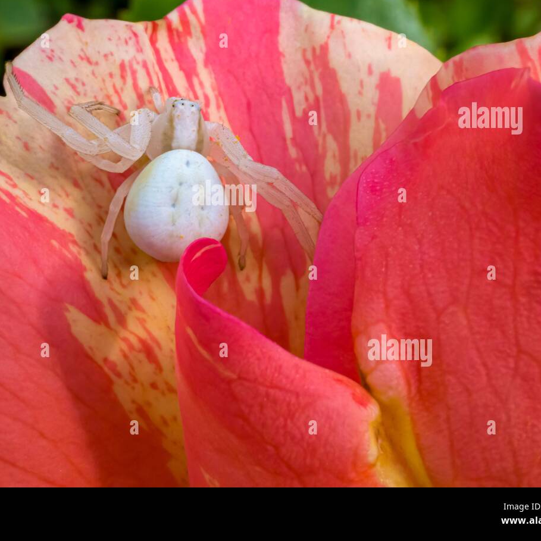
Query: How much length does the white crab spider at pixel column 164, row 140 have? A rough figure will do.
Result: ~0.02 m
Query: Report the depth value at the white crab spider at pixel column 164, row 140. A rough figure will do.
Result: ~0.09 m
